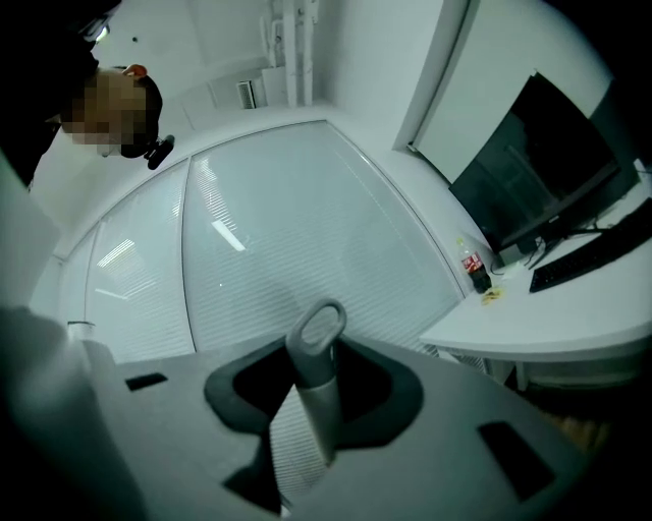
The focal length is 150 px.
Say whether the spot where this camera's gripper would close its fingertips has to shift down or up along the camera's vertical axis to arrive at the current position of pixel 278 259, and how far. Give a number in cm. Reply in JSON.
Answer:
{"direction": "up", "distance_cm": 5.3}

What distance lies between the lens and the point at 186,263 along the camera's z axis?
1.869 ft

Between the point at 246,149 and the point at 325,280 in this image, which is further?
the point at 246,149

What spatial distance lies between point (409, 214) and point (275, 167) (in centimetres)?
79.5

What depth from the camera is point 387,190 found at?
2.556 feet

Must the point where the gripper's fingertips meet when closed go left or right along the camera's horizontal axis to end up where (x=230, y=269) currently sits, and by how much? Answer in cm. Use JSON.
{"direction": "left", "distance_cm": 35.9}

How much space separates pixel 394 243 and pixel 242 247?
0.671 metres

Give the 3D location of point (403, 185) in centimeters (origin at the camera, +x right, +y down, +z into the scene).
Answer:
(48.5, -43.1, 77.3)

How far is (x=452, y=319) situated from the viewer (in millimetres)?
442

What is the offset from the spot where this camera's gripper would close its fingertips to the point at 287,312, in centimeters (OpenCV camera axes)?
(-11.0, 13.9, 42.7)

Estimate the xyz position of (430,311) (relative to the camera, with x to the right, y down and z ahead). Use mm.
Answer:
(469, 221, 552)

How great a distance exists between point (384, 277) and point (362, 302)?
145 mm

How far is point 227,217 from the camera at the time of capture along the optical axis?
2.179 ft

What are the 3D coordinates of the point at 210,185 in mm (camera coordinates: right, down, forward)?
(-647, -439, 740)

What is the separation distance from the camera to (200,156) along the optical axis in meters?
0.856

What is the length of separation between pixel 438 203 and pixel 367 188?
44.8cm

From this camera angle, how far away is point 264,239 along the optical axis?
0.631 meters

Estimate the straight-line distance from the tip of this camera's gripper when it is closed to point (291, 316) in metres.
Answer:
0.459

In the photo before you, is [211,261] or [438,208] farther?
[438,208]

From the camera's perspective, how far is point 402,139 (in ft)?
2.786

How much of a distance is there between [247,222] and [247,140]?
796mm

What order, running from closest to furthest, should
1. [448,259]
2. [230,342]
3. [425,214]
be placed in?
[230,342] → [448,259] → [425,214]

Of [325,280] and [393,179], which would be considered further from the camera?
[393,179]

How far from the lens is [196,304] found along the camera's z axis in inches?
20.16

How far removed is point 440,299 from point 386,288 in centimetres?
27.8

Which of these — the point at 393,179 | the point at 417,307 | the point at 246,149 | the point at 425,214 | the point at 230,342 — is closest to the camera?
the point at 230,342

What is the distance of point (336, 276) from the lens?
1.942ft
